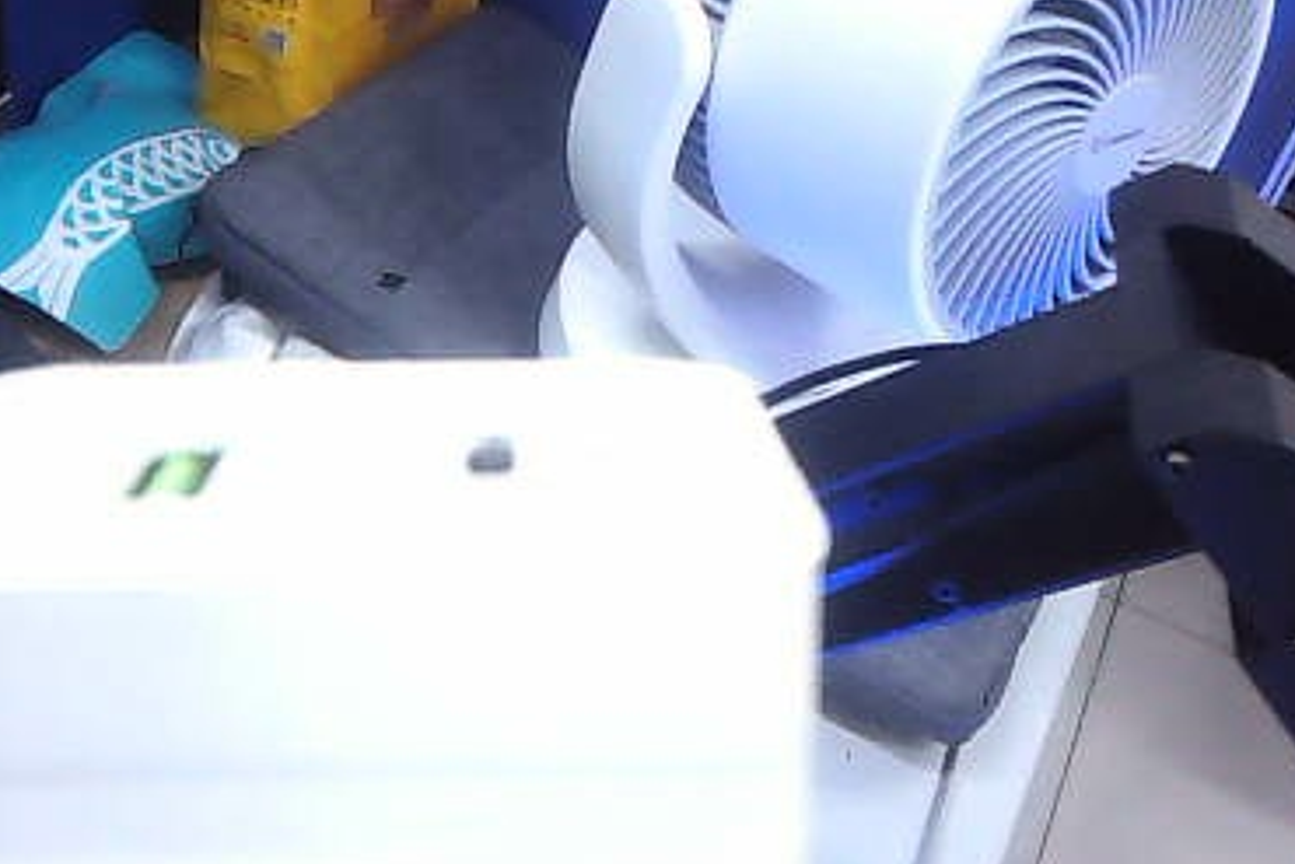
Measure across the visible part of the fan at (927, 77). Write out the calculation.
Actual size ≈ 24.5 cm
Edge pixels: (597, 31), (1235, 121)
Size in the image = √((1235 − 597)² + (121 − 31)²) = 644 px
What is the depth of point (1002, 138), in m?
0.532
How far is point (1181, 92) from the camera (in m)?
0.582
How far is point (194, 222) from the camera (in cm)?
80.9
